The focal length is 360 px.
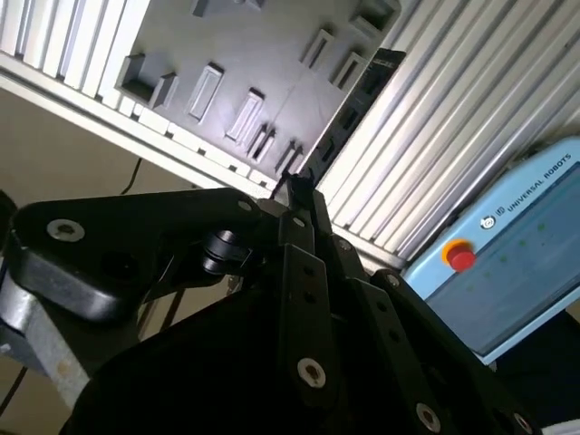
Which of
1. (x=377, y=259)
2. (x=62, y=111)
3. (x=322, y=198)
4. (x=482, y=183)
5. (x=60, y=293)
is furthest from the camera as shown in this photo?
(x=377, y=259)

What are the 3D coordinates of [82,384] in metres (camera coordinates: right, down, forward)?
(-0.035, 0.028, 0.059)

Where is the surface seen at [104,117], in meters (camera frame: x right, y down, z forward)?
(-0.201, -0.109, 0.389)

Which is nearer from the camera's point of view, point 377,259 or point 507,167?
point 507,167

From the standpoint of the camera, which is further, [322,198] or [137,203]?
[322,198]

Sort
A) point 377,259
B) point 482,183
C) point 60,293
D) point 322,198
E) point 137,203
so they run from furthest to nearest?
1. point 377,259
2. point 482,183
3. point 322,198
4. point 137,203
5. point 60,293

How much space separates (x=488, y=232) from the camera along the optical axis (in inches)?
16.23

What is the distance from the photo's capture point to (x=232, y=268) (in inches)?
4.21

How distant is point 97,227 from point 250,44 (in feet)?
1.062

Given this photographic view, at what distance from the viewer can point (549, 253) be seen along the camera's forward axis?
0.436 metres

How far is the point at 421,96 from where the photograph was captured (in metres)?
0.382

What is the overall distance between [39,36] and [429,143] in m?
0.421

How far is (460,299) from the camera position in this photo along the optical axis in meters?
0.466

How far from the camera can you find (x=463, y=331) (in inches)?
19.41

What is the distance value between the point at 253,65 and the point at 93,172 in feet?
0.746

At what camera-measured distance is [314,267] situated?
95 mm

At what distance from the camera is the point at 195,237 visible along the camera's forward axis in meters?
0.095

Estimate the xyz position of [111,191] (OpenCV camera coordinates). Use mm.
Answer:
(-216, -31, 434)

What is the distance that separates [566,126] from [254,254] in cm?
44.8

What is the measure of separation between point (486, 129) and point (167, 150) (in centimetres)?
36.1

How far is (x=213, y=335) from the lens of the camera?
0.235ft
